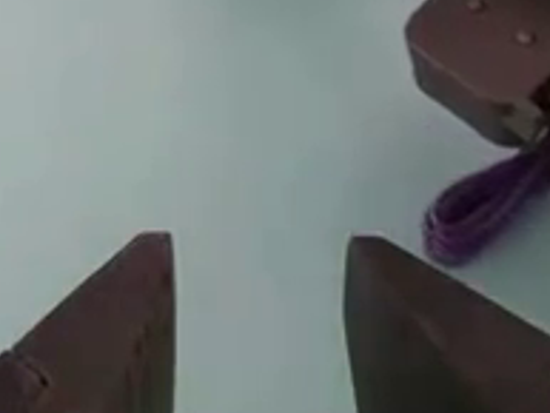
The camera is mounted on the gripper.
depth order pixel <511, 95> vs pixel <112, 52> - farther	Pixel <112, 52>.
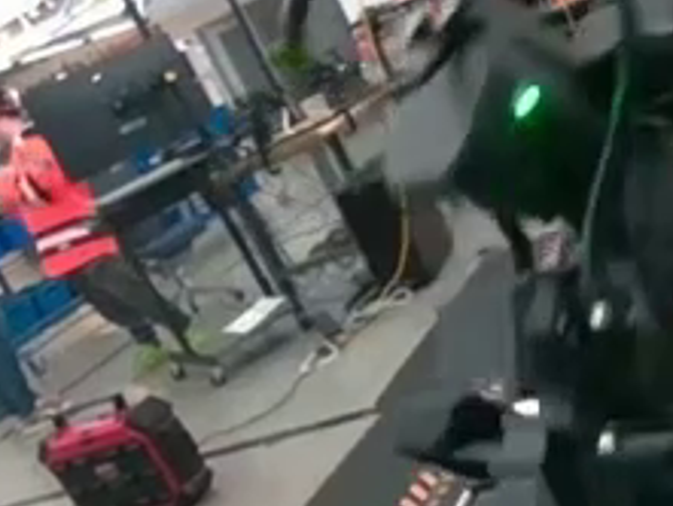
depth order pixel <653, 242> vs pixel <95, 224> - farther	Pixel <95, 224>.
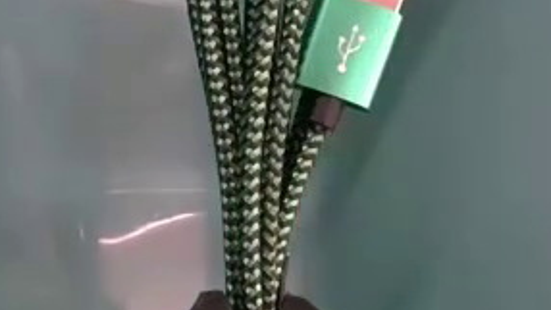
depth order pixel <143, 62> vs pixel <550, 249> - farther	Pixel <143, 62>.
